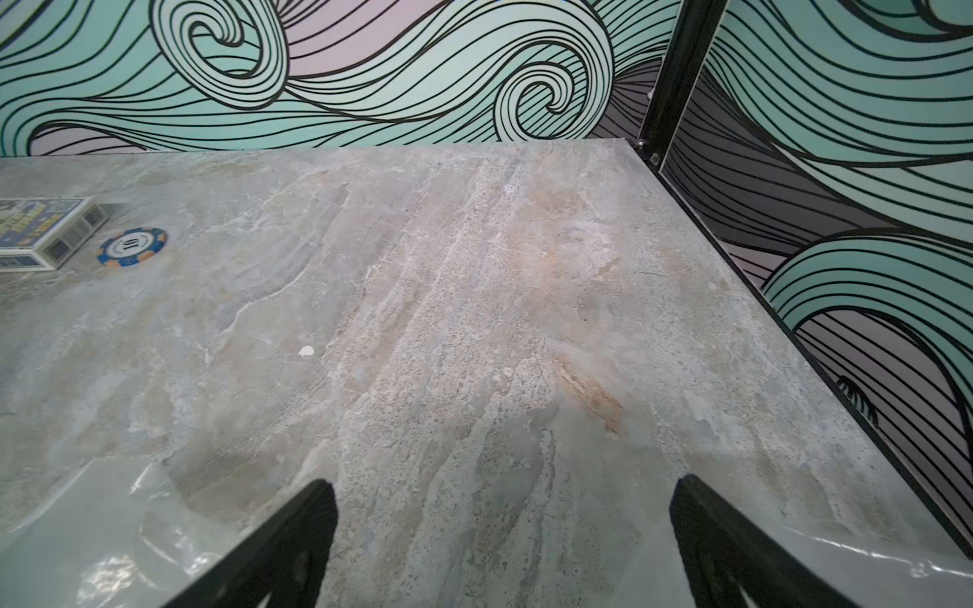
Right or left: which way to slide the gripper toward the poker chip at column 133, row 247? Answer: Left.
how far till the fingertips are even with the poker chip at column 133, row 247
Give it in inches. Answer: 6.8 in.
